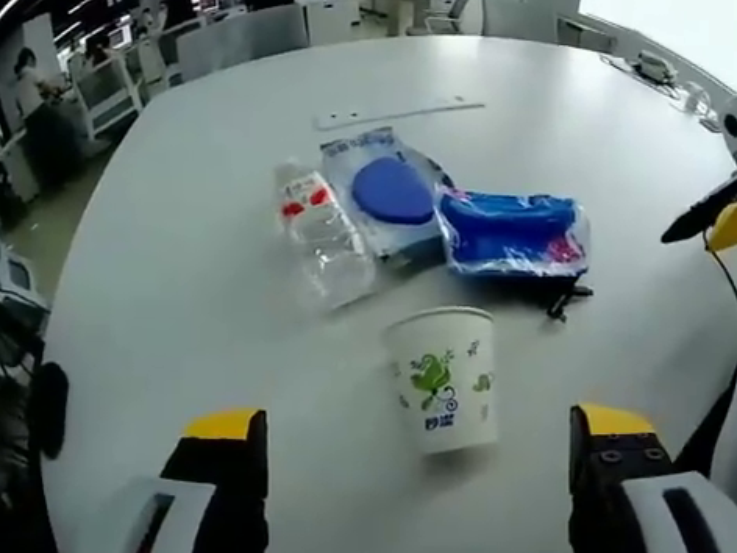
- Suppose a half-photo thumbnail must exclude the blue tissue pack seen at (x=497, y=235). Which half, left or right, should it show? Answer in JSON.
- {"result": "left"}
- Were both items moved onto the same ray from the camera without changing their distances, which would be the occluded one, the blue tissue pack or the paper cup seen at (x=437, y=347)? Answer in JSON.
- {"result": "the blue tissue pack"}
